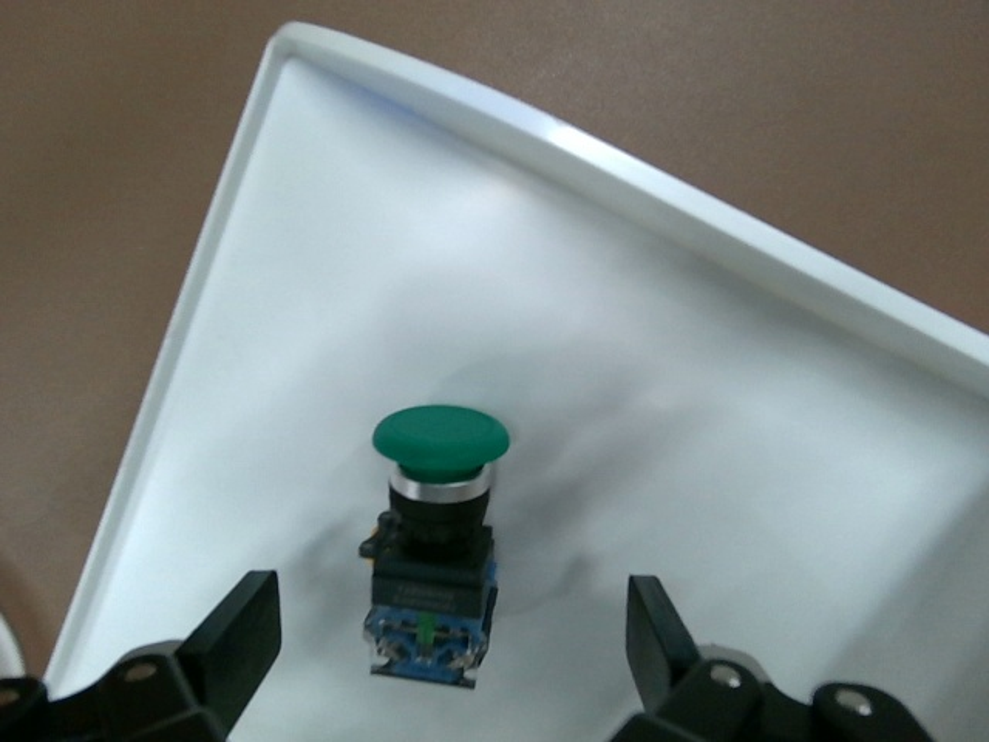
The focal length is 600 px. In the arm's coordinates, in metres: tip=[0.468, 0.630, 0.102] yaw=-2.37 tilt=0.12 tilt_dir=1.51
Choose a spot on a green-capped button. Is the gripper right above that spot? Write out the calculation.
Green-capped button: at (441, 534)
Where the gripper would land: (461, 580)
Gap right in the picture: about -0.006 m
Gap up in the picture: about 0.013 m
Picture right, in the arm's axes = (cos(yaw), sin(yaw)) = (cos(-2.37), sin(-2.37)) = (-0.717, -0.697)
Picture up, in the arm's axes = (-sin(yaw), cos(yaw)) = (0.697, -0.717)
Move = gap right * picture right + gap up * picture up = -0.006 * (-0.717, -0.697) + 0.013 * (0.697, -0.717) = (0.013, -0.005) m
Target = tip + move = (0.468, 0.630) + (0.013, -0.005) = (0.481, 0.625) m
Length of the move = sqrt(0.013^2 + (-0.005)^2) = 0.014 m
Lined up (within 0.02 m)? 0.014 < 0.02, so yes
